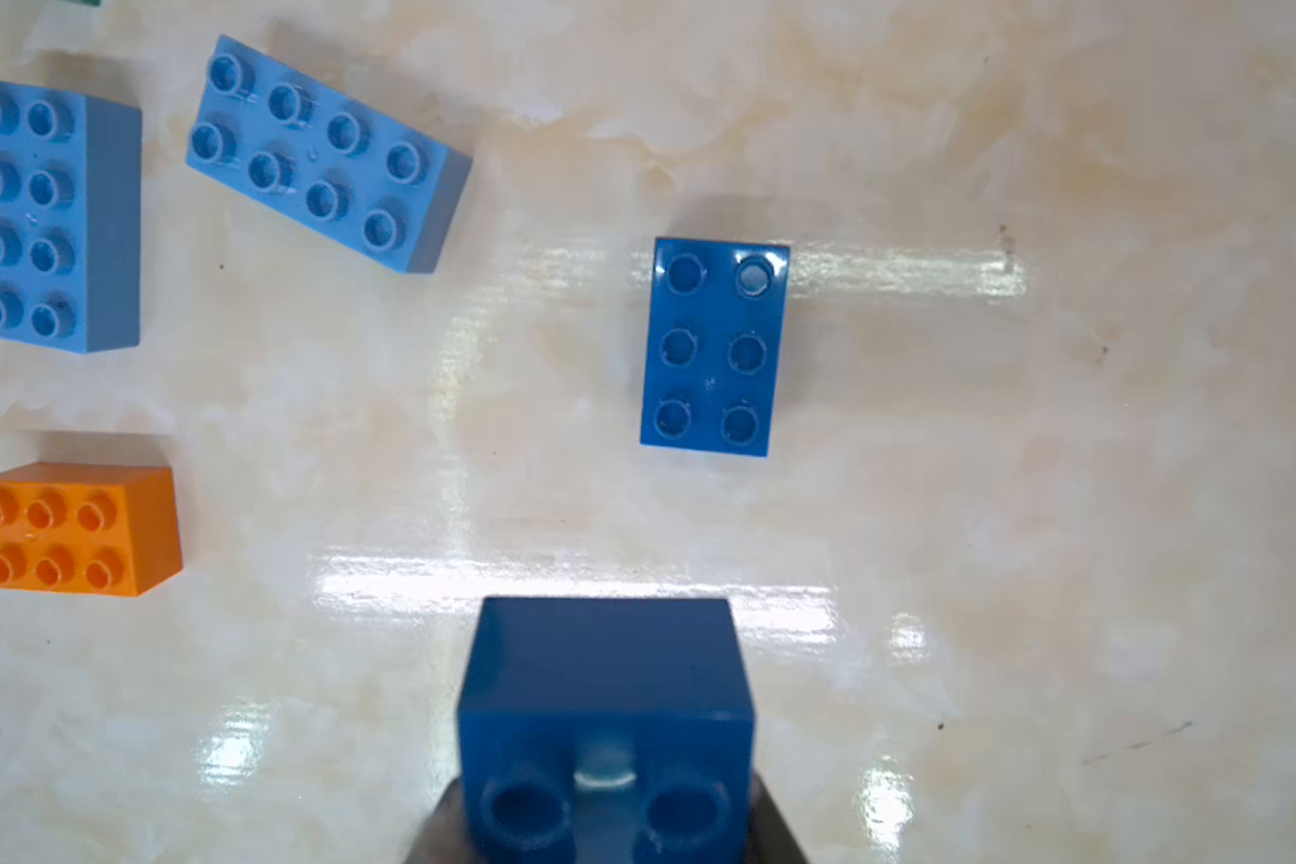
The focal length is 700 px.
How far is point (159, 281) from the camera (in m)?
0.207
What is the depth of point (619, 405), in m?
0.194
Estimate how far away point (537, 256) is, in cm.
19.1
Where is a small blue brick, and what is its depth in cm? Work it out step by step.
Pixel: (288, 142)
Endpoints: (202, 98), (449, 223)
Size in the image = sqrt((449 - 202)**2 + (223 - 98)**2) = 277 px
Physical size ~ 6.8 cm
Distance = focal length * physical size / size in the image = 700 * 6.8 / 277 = 17.2 cm
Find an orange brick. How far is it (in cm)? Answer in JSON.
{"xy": [79, 525], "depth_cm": 19.7}
